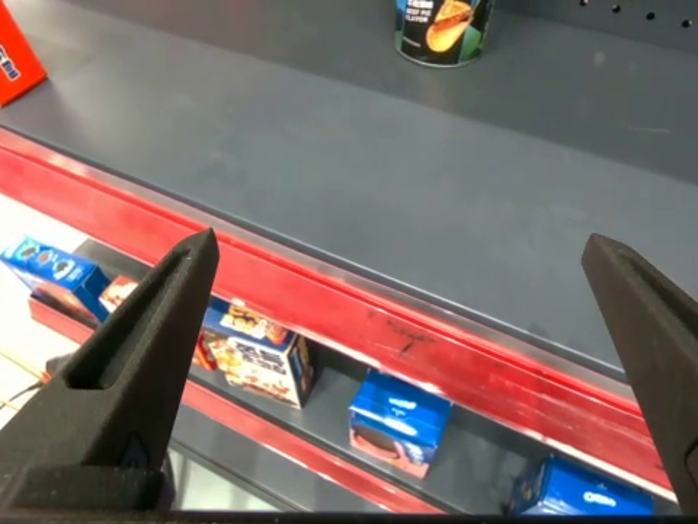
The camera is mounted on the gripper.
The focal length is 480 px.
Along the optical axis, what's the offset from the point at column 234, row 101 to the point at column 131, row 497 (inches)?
around -11.1 inches
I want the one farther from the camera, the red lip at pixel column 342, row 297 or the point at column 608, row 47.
the point at column 608, row 47
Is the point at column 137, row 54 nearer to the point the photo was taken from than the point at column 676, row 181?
nope
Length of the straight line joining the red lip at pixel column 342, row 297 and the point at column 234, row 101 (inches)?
around 6.9 inches
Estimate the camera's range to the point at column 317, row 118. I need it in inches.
around 13.1 inches
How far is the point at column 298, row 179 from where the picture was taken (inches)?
around 11.7 inches
